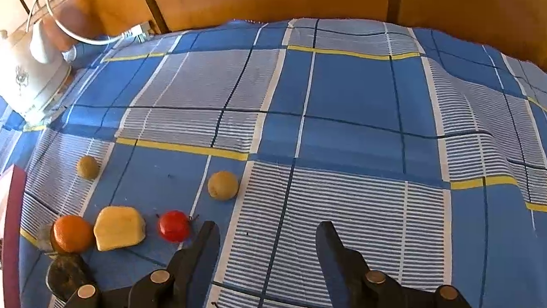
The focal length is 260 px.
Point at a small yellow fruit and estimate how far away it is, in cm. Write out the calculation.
Position in the image: (222, 184)
Edge pixels: (207, 185), (238, 185)
Span in pixels = 238 - 207 = 31 px
True span ≈ 2.5 cm
Depth = focal length * true span / span in pixels = 260 * 2.5 / 31 = 21.0 cm
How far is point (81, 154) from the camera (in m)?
0.264
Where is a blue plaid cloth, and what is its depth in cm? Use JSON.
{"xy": [452, 162], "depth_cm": 18.4}
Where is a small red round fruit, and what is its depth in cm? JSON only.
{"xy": [174, 228], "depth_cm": 18.2}
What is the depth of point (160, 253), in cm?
18.9
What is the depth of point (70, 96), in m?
0.350
